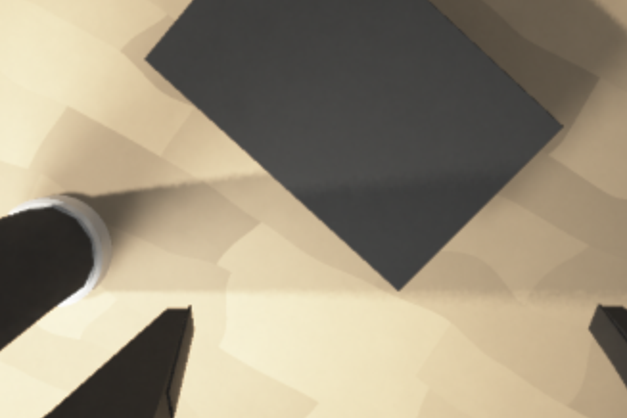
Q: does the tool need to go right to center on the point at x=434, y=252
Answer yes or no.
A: Yes.
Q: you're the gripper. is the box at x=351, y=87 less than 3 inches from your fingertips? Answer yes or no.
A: No.
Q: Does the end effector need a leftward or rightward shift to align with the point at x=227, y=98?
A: Left for the point at x=227, y=98.
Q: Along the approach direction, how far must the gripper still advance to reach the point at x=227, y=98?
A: About 8.0 inches along the axis.
